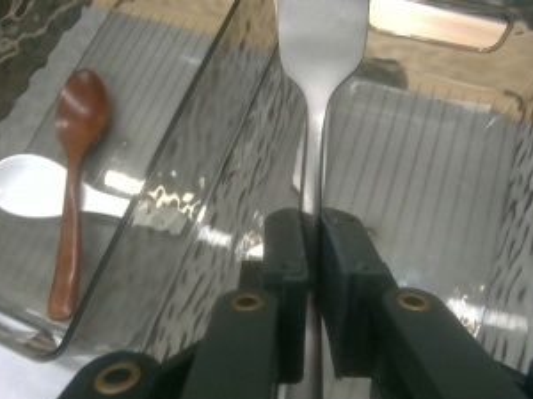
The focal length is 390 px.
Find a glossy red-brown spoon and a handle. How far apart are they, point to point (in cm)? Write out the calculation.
Glossy red-brown spoon: pixel (82, 109), depth ≈ 27.1 cm
Handle: pixel (64, 289), depth ≈ 22.6 cm
Offset across the image ≈ 12.0 cm
Depth offset = 27.1 − 22.6 = 4.5 cm
Total distance = √(offset across the image² + depth offset²) = √(12.0² + 4.5²) = 12.8 cm
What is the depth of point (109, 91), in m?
0.298
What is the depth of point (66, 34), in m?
0.318
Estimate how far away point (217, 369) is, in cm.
5.4
